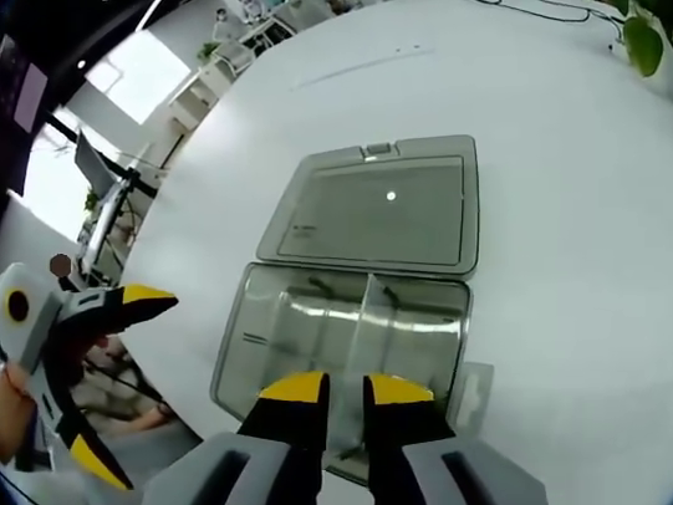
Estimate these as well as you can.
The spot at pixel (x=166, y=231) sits 45.7 cm from the camera.
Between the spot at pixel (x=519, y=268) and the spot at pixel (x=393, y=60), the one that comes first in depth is the spot at pixel (x=519, y=268).
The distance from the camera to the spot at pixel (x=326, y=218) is 20.7 cm.
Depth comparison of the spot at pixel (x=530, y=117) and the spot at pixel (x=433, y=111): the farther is the spot at pixel (x=433, y=111).
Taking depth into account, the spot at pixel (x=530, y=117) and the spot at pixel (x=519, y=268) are 16.1 cm apart.
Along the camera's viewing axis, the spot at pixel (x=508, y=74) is 21.3 cm out.
